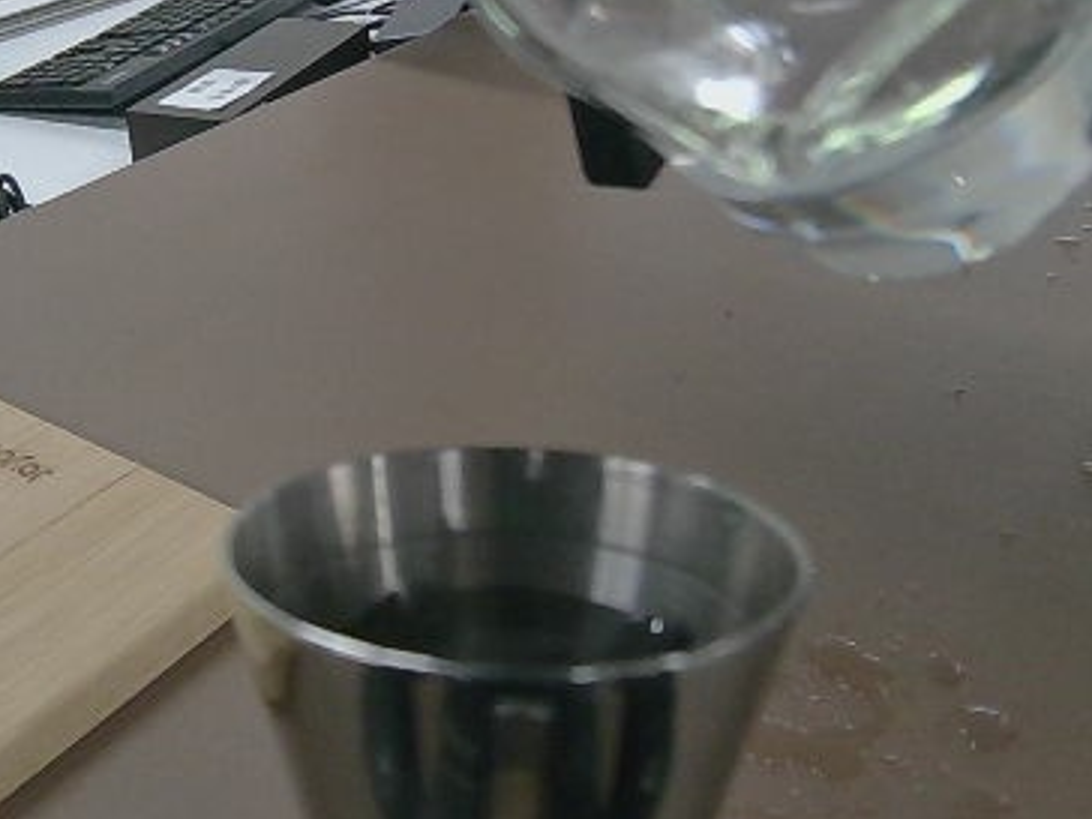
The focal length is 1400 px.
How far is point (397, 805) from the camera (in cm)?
10.7
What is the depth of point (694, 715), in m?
0.105
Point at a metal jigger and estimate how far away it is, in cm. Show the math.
Location: (565, 784)
Edge pixels: (277, 721), (748, 721)
Size in pixels = 748 - 277 = 471 px
True size ≈ 3.8 cm
Depth = focal length * true size / size in pixels = 1400 * 3.8 / 471 = 11.3 cm
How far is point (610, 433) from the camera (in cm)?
49.5
